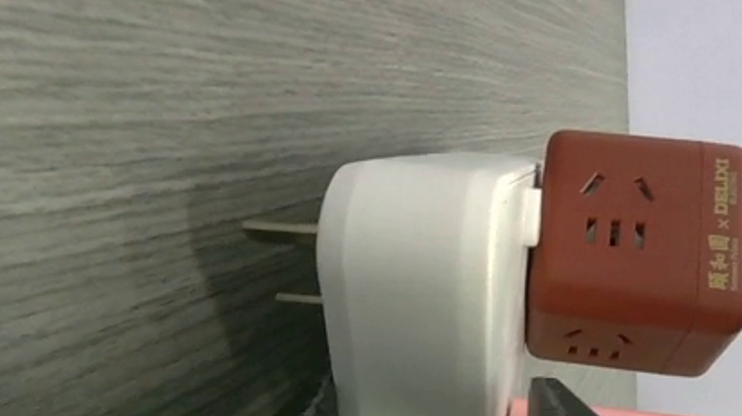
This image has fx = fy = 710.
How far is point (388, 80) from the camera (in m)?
0.202
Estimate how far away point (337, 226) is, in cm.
11.8
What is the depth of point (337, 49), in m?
0.177
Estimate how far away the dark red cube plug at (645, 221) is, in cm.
19.4
